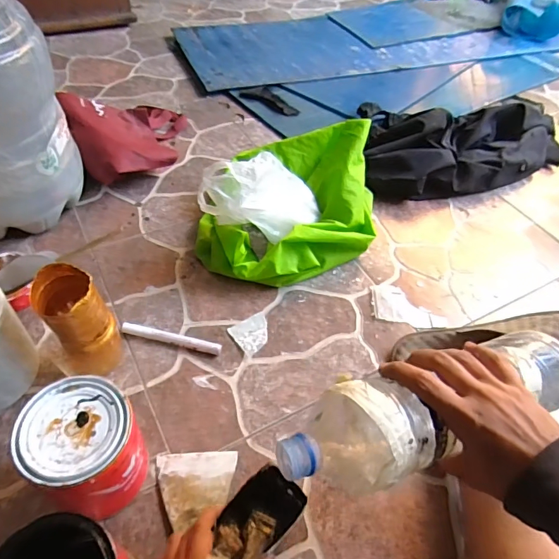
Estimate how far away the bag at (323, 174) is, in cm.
71.3
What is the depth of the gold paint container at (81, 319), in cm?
51.7
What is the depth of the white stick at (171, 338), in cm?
59.5
